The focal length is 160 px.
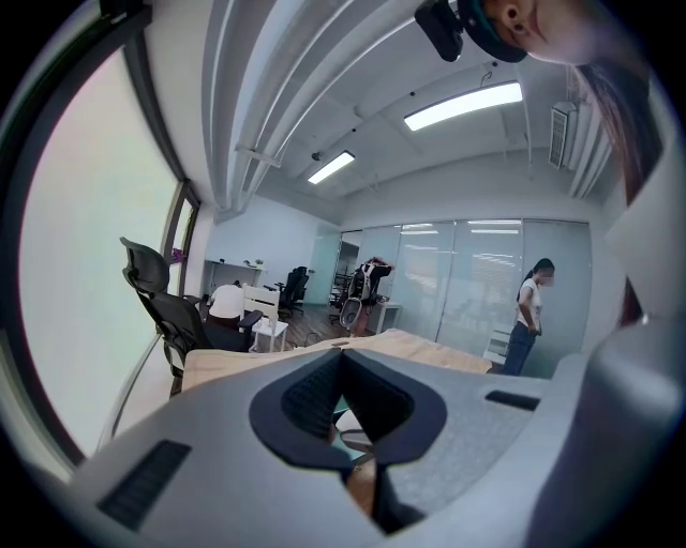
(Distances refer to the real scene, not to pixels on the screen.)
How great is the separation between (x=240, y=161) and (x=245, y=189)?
2.293 meters

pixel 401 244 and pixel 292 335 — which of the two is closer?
pixel 292 335

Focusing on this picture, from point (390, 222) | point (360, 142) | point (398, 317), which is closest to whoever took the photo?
point (360, 142)

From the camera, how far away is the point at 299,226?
389.2cm

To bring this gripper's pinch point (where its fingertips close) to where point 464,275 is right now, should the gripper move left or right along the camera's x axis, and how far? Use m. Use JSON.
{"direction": "right", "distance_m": 1.959}

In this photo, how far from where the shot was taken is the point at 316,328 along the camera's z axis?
297.7cm

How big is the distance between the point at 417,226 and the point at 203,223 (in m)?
3.723

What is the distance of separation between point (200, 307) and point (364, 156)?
4159mm

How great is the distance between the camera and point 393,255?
330.3cm

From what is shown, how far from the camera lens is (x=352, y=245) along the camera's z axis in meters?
4.535

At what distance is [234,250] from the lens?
294.8 cm

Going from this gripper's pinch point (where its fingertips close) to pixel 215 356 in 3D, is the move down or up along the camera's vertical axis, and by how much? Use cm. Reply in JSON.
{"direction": "down", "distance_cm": 24.7}

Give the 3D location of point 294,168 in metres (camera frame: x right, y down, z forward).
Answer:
(-1.061, -2.330, 3.191)

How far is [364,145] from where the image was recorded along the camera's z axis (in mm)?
2422

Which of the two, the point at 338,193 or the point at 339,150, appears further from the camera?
the point at 338,193

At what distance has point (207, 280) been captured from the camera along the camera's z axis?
2.586 m

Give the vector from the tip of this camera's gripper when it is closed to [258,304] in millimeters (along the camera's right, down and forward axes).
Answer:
(-745, 241, 1223)

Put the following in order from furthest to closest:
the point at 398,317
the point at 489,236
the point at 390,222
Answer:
the point at 390,222 > the point at 398,317 > the point at 489,236

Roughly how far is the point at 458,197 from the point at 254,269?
4.145 m

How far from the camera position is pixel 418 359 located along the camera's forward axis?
74.4 centimetres

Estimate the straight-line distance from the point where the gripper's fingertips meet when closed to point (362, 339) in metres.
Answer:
0.867

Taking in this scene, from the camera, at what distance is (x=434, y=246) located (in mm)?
2656

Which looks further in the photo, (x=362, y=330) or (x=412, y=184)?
(x=412, y=184)

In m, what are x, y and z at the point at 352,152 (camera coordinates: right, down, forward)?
(0.204, -2.283, 2.661)

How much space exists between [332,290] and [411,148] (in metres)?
3.913

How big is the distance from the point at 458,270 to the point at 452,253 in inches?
12.09

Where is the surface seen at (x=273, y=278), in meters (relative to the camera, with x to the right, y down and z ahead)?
(-1.564, 0.166, 3.569)
